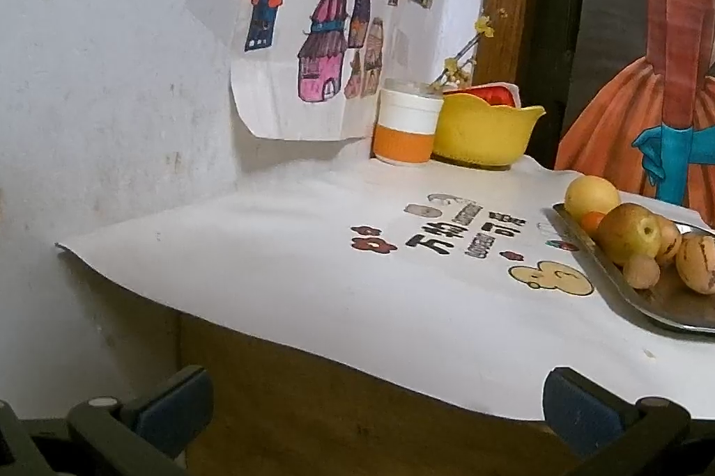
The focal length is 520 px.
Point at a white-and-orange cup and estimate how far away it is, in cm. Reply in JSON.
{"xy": [410, 107], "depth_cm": 64.9}
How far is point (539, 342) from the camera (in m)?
0.249
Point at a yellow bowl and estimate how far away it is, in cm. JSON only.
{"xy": [476, 132], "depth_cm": 71.1}
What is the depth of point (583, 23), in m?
0.982
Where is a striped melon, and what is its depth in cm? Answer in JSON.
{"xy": [704, 261], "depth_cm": 33.9}
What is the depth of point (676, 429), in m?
0.080
